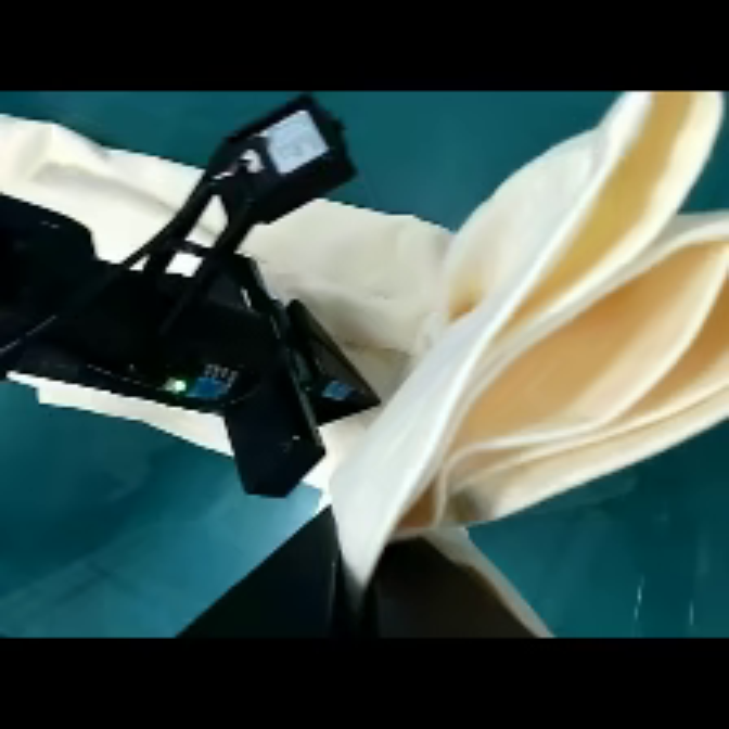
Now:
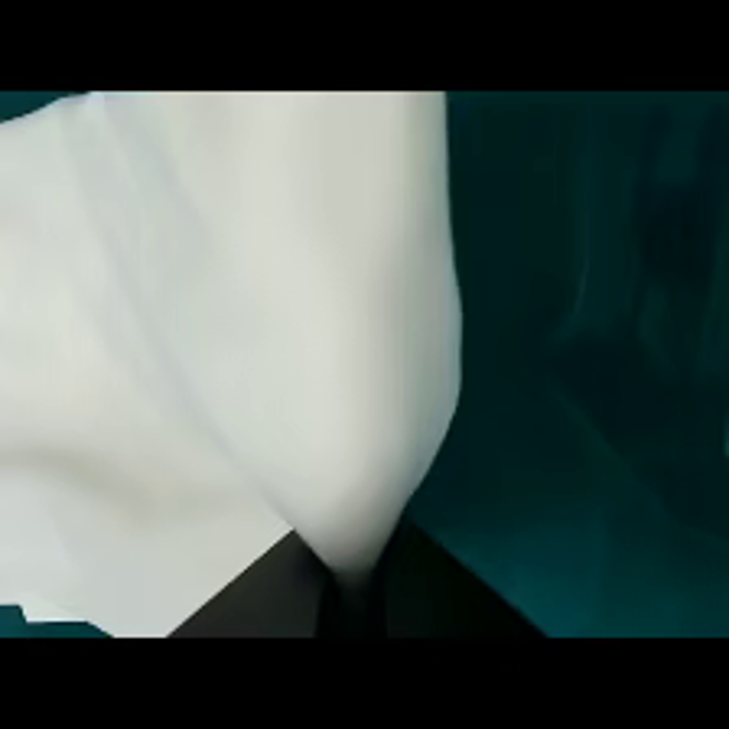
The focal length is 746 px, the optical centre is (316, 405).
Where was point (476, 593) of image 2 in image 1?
on the gripper
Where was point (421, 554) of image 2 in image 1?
on the gripper
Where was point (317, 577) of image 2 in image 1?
on the gripper
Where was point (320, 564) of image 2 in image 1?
on the gripper
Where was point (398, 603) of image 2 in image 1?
on the gripper
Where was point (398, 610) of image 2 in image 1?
on the gripper
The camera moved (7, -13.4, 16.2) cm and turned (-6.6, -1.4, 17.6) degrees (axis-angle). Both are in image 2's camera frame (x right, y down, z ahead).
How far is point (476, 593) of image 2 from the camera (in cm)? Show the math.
Match in image 1: it moves with the camera, so can't triangulate
Depth ≈ 11.5 cm
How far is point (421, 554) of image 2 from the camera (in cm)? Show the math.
Match in image 1: it moves with the camera, so can't triangulate
Depth ≈ 13.3 cm
